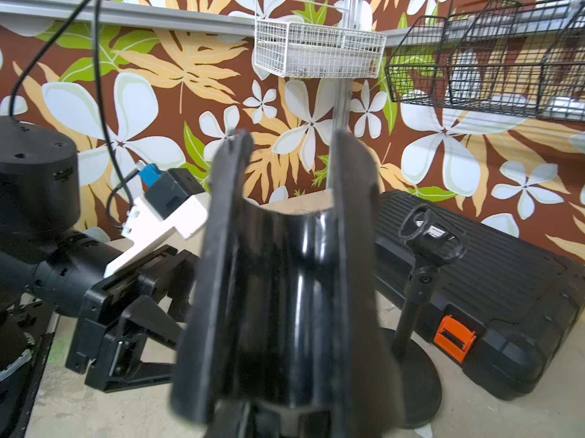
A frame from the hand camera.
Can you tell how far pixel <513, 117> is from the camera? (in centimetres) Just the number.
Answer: 43.9
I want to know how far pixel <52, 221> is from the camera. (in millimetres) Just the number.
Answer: 177
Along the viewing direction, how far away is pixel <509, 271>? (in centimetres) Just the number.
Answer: 37.4
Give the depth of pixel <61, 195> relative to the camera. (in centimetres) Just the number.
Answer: 17.5
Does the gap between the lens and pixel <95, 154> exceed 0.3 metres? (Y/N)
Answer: Y
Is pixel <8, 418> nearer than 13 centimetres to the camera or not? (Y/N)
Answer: N
